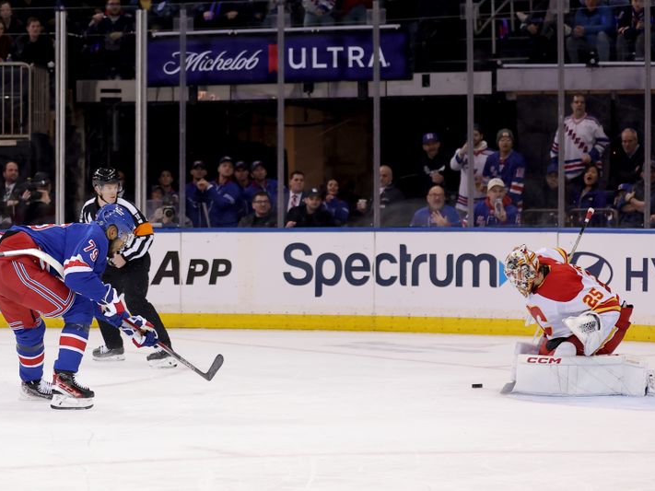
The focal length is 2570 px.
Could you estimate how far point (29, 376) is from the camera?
1213 cm

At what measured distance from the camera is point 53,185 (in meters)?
20.4

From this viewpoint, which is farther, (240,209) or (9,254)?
(240,209)

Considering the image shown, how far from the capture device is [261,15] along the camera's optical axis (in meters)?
20.4

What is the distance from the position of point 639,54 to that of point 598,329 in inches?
262

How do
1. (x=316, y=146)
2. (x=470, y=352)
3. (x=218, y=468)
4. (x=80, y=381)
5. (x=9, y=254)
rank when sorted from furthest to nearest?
(x=316, y=146), (x=470, y=352), (x=80, y=381), (x=9, y=254), (x=218, y=468)

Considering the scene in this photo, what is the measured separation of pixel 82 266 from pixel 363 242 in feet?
28.4

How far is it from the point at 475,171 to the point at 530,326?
127 cm

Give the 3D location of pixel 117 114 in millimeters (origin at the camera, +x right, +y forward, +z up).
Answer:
(-1670, 20437, 1040)

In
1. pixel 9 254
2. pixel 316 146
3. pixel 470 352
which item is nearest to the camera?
pixel 9 254

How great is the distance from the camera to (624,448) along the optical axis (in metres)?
9.50

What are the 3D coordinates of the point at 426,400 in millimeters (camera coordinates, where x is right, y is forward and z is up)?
(478, 12344, -743)

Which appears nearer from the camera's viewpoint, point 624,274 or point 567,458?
point 567,458

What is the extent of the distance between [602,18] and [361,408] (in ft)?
25.3

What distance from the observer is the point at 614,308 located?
12469 millimetres

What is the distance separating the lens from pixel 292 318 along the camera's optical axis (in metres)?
19.8

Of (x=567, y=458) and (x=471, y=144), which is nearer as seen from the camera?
(x=567, y=458)

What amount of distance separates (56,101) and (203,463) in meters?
11.7

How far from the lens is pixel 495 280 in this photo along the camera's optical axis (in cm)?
1902

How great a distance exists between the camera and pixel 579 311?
1241 cm

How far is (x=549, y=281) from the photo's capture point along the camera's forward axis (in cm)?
1244

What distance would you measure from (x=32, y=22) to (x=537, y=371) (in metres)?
9.05

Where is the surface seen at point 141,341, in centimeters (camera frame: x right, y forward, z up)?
(-88, 1212, -45)
